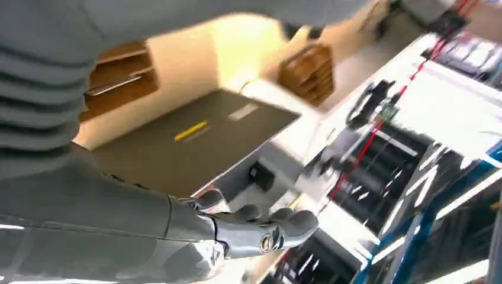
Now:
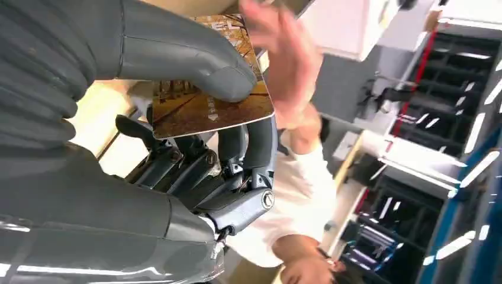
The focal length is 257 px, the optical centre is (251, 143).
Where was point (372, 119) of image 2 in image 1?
[314, 181]
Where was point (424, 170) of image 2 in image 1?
[346, 239]
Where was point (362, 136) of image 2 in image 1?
[300, 197]
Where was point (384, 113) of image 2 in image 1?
[325, 178]
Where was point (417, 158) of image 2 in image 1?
[343, 225]
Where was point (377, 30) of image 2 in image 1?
[323, 143]
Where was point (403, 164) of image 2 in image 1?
[330, 227]
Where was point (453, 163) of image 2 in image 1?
[371, 237]
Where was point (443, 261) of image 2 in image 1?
out of view
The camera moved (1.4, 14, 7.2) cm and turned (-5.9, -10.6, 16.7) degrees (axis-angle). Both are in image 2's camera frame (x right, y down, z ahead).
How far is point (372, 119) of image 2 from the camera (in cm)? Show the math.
Same point in image 1: (314, 181)
Lens distortion: small
Corrected for the turn = (314, 181) rotated by (5.9, 10.6, -16.7) degrees = (371, 128)
Parallax in y = 128 - 119 = 9 px, too small to triangulate
Estimated depth ≈ 480.7 cm
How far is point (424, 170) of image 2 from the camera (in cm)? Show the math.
Same point in image 1: (346, 239)
Lens distortion: small
Corrected for the turn = (346, 239) rotated by (5.9, 10.6, -16.7) degrees = (423, 178)
Parallax in y = 178 - 170 = 8 px, too small to triangulate
Estimated depth ≈ 486.6 cm
